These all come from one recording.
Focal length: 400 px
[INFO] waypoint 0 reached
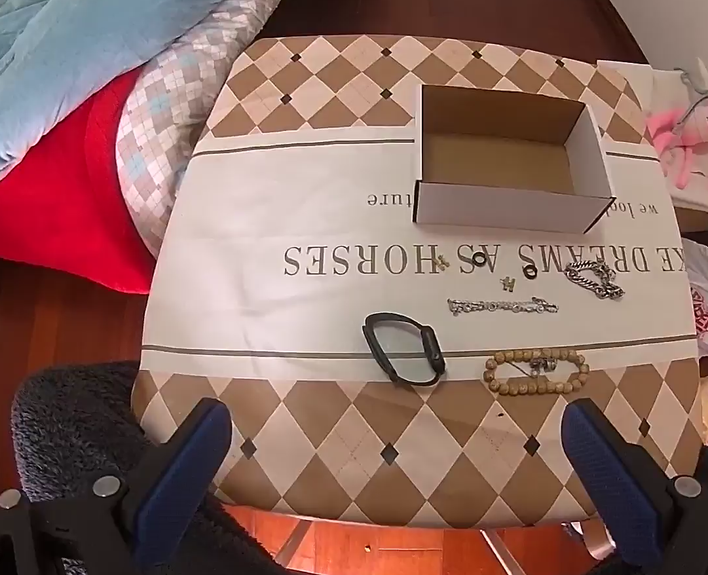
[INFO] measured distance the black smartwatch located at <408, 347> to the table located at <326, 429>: 99 millimeters
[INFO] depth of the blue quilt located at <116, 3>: 365 millimeters
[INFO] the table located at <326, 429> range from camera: 323 millimeters
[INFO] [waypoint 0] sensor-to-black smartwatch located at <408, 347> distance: 339 millimeters
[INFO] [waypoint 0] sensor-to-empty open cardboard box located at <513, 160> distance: 390 millimeters
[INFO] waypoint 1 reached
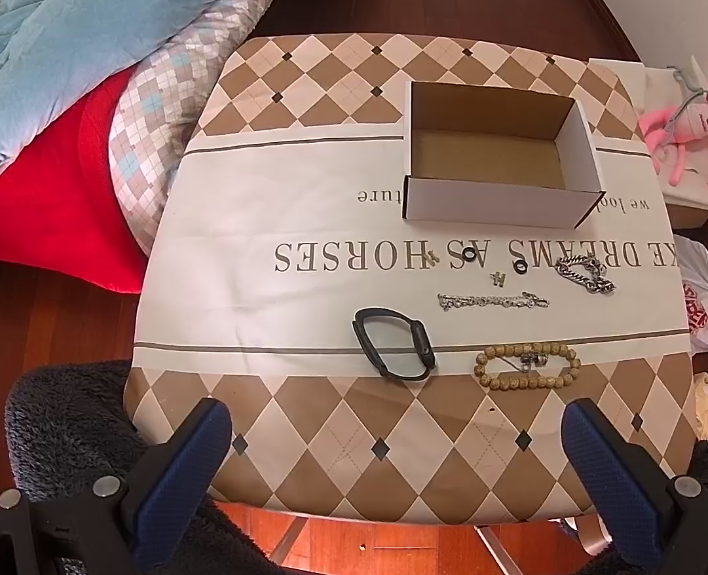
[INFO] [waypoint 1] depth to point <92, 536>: 52 millimeters
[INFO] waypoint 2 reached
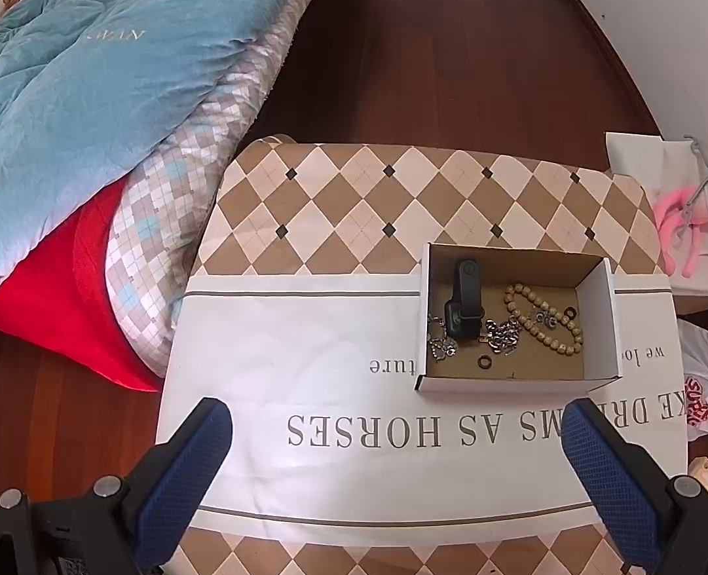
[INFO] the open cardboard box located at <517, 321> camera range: 381 millimeters
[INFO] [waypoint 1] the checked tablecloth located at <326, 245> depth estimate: 377 millimeters
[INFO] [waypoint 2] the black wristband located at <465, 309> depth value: 347 millimeters
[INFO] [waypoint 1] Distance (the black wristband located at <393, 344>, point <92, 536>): 301 millimeters
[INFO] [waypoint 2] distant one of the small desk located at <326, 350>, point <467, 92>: point <467, 92>
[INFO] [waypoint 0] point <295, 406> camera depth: 331 millimeters
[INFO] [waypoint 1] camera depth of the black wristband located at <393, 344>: 341 millimeters
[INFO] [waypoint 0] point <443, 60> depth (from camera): 454 millimeters
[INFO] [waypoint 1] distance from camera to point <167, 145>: 453 millimeters
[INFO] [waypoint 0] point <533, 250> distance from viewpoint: 358 millimeters
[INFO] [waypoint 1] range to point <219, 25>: 524 millimeters
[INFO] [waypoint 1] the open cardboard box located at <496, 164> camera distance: 392 millimeters
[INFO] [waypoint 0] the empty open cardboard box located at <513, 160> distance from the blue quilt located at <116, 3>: 550 millimeters
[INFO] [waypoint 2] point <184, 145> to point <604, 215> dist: 566 millimeters
